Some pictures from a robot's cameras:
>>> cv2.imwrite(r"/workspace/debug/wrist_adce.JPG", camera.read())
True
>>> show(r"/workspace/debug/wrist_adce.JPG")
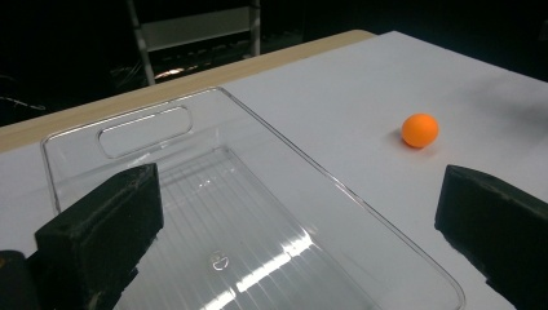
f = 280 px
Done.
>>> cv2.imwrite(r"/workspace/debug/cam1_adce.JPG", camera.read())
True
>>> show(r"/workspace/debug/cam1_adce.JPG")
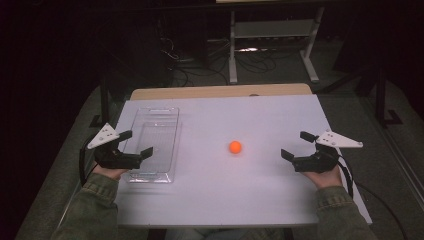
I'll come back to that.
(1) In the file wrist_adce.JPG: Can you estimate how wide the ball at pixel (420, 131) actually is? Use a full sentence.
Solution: In reality, the ball at pixel (420, 131) is 1.7 inches wide.
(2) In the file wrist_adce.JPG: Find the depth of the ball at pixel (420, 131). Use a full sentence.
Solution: The ball at pixel (420, 131) has a depth from the camera of 12.5 inches.
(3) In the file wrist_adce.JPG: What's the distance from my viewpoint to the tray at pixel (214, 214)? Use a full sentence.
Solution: The estimated depth of the tray at pixel (214, 214) from the camera is 10.0 inches.
